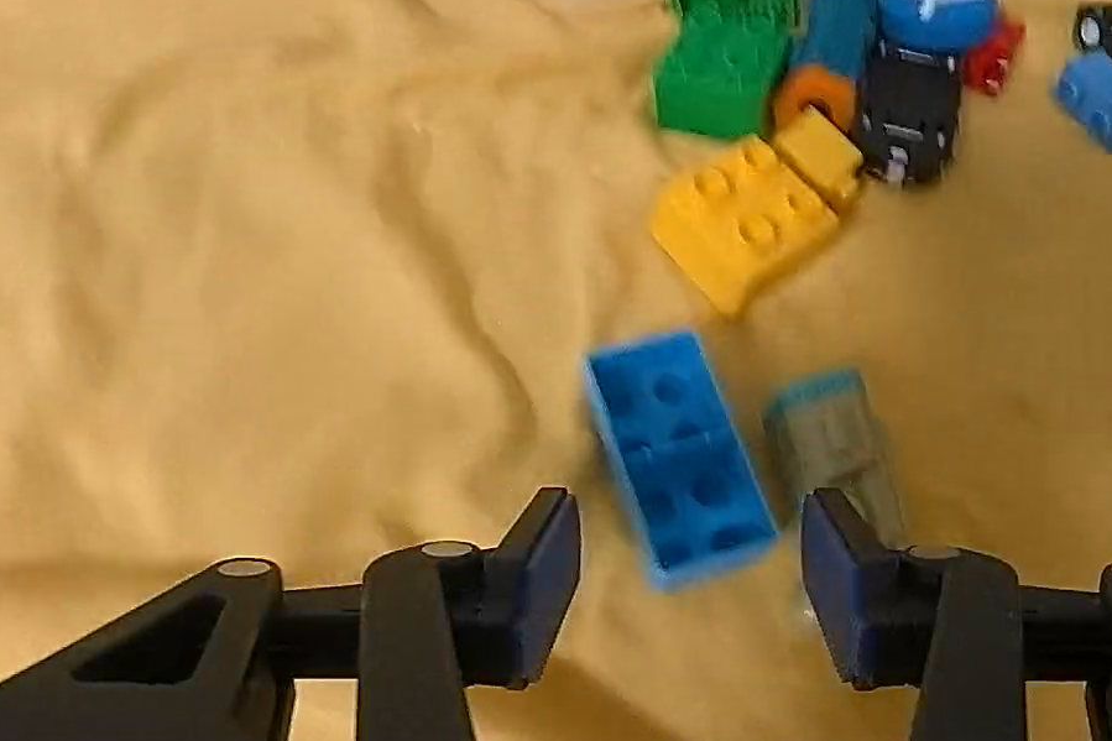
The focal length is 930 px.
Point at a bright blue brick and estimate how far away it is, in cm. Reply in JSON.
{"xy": [679, 463], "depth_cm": 17.8}
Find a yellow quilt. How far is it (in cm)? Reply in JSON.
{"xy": [233, 223], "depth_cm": 20.8}
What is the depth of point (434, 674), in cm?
7.5
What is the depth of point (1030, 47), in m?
0.295
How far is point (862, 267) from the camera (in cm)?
23.2
